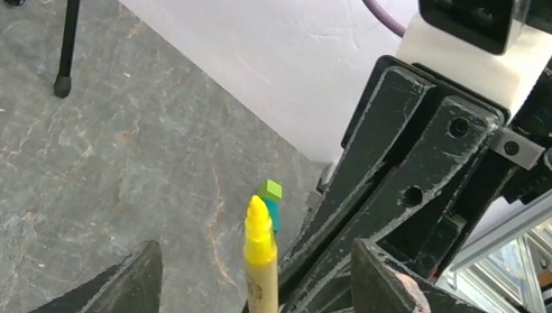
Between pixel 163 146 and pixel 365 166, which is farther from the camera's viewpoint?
pixel 163 146

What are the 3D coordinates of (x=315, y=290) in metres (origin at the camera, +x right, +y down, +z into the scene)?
(0.016, 0.053, 0.190)

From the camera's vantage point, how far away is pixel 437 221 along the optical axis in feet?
0.698

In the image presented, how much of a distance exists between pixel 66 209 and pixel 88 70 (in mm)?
230

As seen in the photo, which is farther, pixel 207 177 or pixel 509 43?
pixel 207 177

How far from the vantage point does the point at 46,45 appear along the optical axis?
2.001 feet

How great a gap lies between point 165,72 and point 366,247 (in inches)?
25.69

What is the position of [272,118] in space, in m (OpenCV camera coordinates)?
(-0.008, -0.065, 0.854)

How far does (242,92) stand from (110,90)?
0.257 m

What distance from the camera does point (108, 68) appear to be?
656 mm

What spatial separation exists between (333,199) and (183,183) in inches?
16.54

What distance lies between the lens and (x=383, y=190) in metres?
0.200

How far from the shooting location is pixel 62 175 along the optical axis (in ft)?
1.625

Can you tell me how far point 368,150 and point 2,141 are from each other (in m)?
0.414

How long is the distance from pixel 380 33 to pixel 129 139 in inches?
16.18

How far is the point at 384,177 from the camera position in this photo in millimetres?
203

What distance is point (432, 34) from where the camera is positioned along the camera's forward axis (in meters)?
0.214

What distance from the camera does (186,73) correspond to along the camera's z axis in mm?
769

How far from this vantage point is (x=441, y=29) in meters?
0.212

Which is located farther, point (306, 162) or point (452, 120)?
point (306, 162)

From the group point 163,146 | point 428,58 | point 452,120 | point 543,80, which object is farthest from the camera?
point 163,146

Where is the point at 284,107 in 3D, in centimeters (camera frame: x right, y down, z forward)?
(1.3, -8.4, 84.4)

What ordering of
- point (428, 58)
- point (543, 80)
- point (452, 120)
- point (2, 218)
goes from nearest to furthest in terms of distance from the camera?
point (452, 120) → point (428, 58) → point (543, 80) → point (2, 218)
